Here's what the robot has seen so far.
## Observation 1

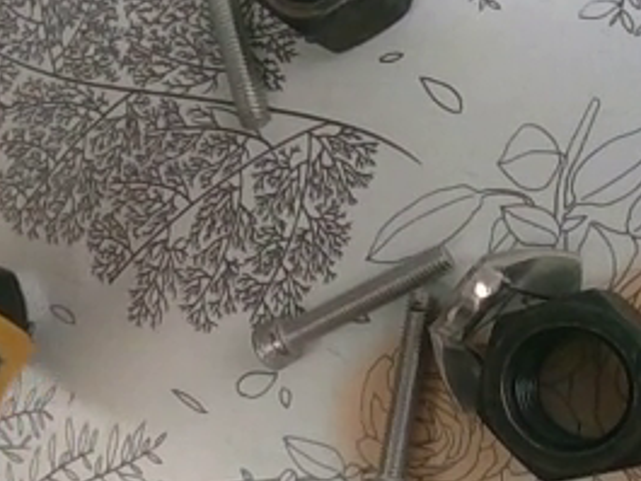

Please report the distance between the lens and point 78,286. Estimated at 190 mm.
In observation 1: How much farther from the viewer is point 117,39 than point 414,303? 40 mm farther.
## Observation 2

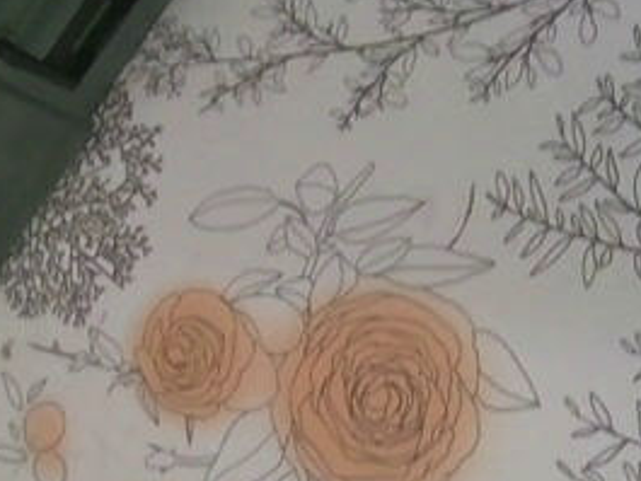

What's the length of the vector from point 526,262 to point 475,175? ~18 mm
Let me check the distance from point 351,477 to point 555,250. Roughly 53 mm in a straight line.
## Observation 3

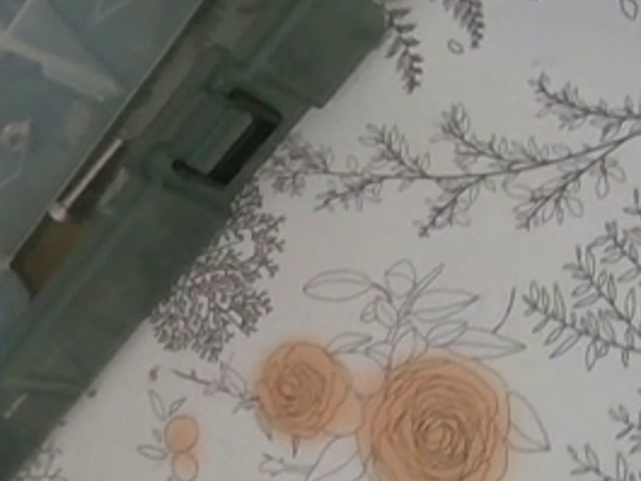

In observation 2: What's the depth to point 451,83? Roughly 178 mm.
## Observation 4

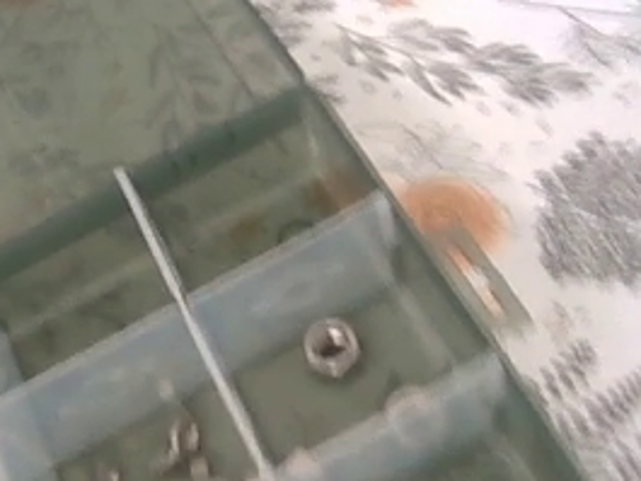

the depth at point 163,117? Depth: 417 mm.
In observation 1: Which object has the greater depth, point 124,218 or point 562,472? point 124,218
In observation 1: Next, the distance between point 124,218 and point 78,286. Estimated: 18 mm.
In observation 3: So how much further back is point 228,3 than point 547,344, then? Looks like 69 mm.
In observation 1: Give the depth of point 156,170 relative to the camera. It's about 182 mm away.
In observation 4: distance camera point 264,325 The camera is 329 mm from point 264,325.
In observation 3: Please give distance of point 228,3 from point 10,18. ~67 mm
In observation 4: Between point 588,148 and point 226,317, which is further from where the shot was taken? Point 588,148, I'd say.
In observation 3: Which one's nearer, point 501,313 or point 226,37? point 501,313
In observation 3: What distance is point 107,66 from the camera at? I'd estimate 306 mm.
